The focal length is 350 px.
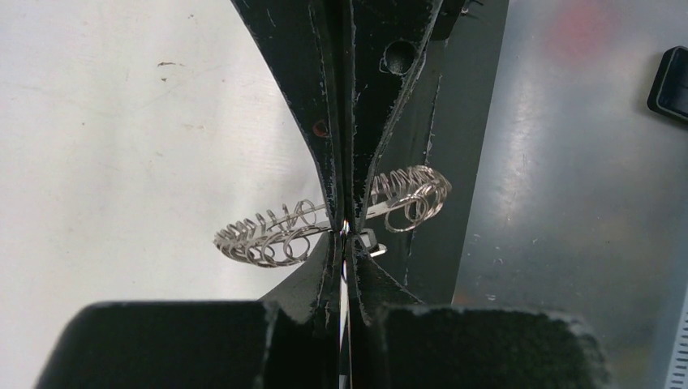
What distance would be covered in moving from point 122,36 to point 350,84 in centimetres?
36.4

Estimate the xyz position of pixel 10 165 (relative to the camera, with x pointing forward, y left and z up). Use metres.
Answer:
(0.334, 0.325, 0.031)

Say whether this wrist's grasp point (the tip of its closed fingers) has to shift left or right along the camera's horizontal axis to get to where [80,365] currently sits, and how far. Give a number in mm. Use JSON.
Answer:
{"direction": "left", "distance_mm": 22}

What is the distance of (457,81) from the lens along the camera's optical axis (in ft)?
1.312

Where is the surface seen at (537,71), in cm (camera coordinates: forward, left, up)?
(41.7, -22.5, 15.1)

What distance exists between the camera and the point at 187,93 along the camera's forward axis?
35.3 centimetres

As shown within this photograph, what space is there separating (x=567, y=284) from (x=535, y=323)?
501mm

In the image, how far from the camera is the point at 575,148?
17.08 inches

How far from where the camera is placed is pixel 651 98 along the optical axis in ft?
1.435

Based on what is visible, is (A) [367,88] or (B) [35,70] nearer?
(A) [367,88]

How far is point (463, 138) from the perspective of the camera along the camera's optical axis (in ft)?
1.336

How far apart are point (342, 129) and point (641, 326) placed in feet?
1.914

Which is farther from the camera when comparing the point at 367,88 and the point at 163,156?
the point at 163,156

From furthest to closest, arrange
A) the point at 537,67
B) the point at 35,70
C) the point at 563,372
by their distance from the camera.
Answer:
the point at 537,67 > the point at 35,70 > the point at 563,372

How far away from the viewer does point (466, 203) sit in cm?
41.4

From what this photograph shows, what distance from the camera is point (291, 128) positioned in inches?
14.68

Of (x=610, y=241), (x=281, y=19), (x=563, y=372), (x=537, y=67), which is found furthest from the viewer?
(x=610, y=241)

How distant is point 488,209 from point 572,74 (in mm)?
195

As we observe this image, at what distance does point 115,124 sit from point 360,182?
0.340 meters

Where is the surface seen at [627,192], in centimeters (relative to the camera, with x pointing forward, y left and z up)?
(45.0, -36.1, 0.8)

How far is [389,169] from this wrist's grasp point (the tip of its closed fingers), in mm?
259

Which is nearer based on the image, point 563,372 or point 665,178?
point 563,372

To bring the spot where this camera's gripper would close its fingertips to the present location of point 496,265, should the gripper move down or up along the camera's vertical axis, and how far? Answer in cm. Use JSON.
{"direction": "down", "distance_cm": 6.4}

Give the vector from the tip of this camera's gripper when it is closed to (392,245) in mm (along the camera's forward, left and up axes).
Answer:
(256, -51, -35)

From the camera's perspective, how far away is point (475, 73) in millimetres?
403

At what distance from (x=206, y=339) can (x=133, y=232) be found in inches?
15.22

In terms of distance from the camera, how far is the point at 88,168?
1.132ft
